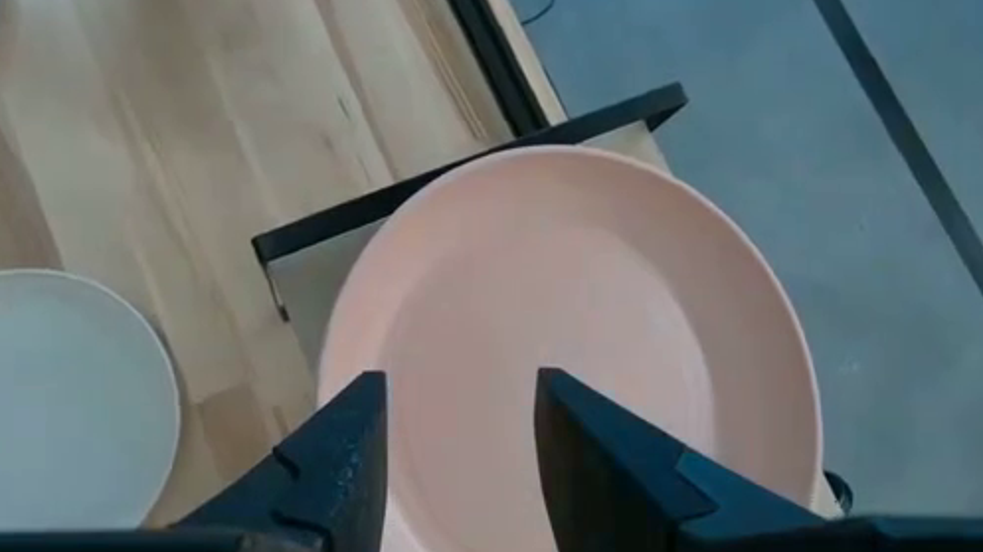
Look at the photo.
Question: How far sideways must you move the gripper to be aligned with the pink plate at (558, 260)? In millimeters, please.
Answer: right: 54 mm

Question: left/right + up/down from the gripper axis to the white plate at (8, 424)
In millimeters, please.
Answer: left: 251 mm, then down: 158 mm

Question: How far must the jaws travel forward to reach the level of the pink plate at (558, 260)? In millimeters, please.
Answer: 155 mm

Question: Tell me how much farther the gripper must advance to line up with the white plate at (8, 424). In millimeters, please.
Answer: 238 mm

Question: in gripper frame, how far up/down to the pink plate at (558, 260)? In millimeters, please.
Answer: down: 26 mm

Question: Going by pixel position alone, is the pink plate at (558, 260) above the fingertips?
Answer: yes

